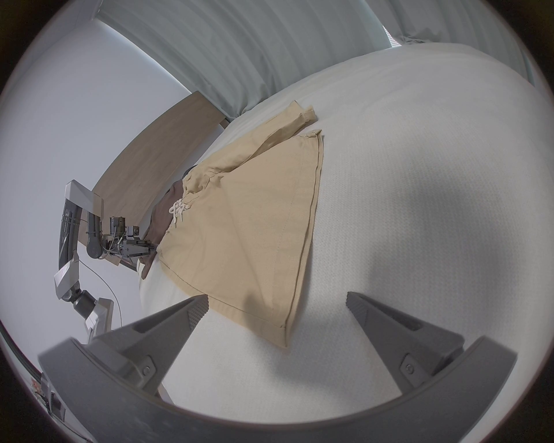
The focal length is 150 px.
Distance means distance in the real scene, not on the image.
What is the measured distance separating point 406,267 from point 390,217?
36 mm

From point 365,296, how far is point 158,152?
128.9 centimetres

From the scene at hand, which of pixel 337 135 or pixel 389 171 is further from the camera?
pixel 337 135

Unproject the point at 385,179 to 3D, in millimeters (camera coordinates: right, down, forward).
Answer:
(89, -35, 104)

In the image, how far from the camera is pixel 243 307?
122 millimetres

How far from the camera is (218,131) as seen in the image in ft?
3.965

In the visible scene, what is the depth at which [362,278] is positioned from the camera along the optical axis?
0.083 m

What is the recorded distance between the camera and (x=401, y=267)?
0.071 metres

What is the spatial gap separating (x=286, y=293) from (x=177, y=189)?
649 mm

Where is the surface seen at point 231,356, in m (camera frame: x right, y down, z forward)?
(-0.040, 0.119, 0.102)

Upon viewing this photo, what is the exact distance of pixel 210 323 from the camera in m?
0.137

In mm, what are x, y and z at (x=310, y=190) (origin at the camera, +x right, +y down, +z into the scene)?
(35, -32, 147)

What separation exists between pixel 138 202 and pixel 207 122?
0.873m

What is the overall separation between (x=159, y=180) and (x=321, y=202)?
1.135 m

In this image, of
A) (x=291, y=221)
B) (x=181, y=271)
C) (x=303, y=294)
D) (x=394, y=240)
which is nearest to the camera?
(x=394, y=240)

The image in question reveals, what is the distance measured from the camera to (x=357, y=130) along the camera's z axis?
15.4 centimetres

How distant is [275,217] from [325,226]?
0.050m

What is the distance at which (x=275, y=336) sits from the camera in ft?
0.302

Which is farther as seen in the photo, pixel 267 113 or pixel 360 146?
pixel 267 113

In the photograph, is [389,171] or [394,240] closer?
[394,240]

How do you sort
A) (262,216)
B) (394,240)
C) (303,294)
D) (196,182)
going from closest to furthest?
(394,240), (303,294), (262,216), (196,182)

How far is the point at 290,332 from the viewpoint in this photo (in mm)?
90

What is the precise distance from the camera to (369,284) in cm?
7.8
